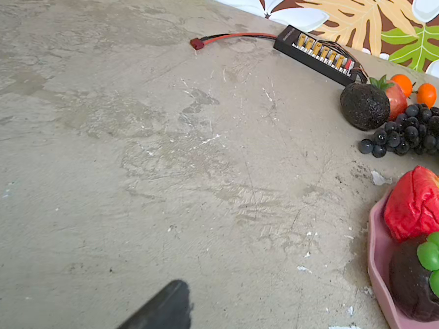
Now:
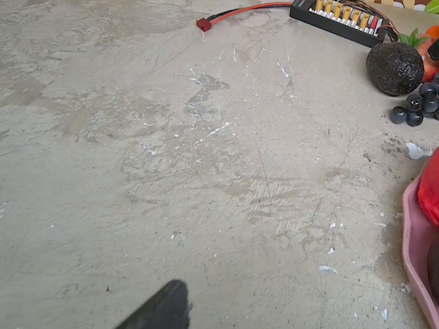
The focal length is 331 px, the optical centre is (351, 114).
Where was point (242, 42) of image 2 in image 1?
[231, 64]
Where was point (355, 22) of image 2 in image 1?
[331, 61]
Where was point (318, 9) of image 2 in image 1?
[300, 45]
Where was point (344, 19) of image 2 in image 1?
[322, 57]
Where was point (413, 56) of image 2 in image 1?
[382, 97]
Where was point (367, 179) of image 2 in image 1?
[338, 197]
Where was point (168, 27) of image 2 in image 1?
[162, 41]
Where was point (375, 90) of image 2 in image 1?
[346, 123]
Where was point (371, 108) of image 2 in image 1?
[343, 137]
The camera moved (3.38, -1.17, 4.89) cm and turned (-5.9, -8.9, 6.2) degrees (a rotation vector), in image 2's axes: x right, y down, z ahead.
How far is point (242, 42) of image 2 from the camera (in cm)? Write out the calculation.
Match in image 1: (231, 64)
Lens distortion: small, but non-square pixels can throw off triangulation
Depth by eye ≈ 39.7 cm
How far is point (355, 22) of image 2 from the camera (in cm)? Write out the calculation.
Match in image 1: (331, 61)
Lens distortion: small, but non-square pixels can throw off triangulation
Depth by eye ≈ 47.7 cm
